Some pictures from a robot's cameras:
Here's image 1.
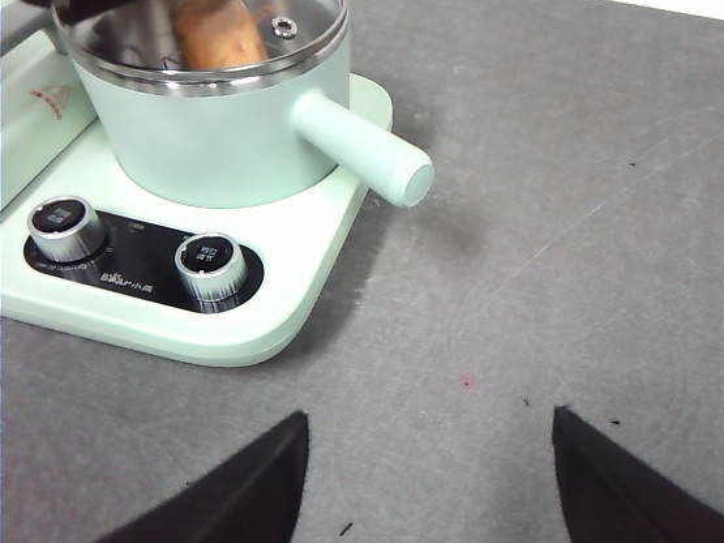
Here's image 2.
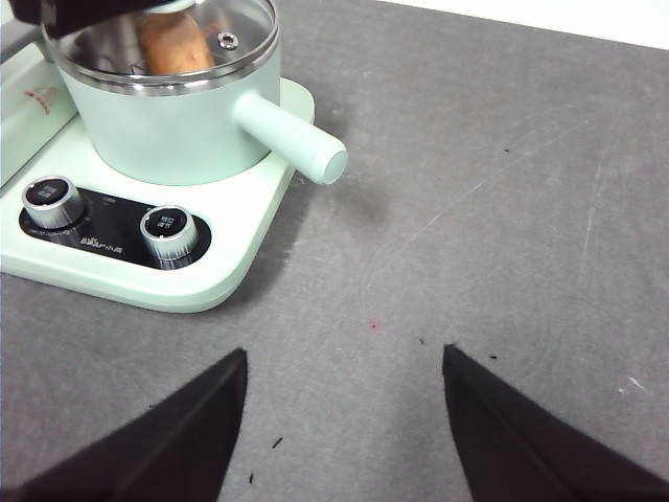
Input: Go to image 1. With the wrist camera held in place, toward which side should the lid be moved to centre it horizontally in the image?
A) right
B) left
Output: A
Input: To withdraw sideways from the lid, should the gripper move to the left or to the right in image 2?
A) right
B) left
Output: A
